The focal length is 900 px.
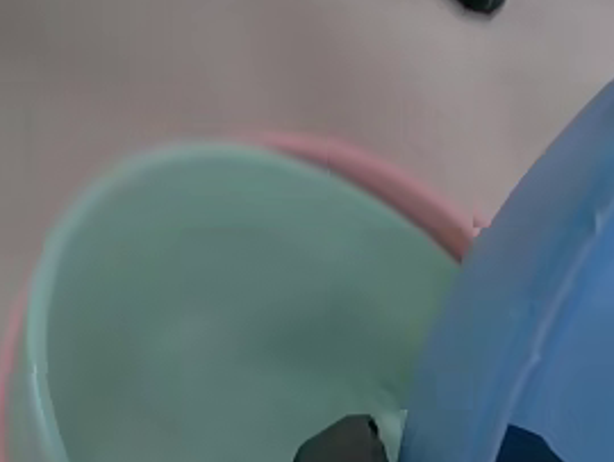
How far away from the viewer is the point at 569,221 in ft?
0.206

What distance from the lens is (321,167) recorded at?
25.2 centimetres

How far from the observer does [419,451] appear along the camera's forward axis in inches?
2.80

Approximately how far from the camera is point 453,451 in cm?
6.4
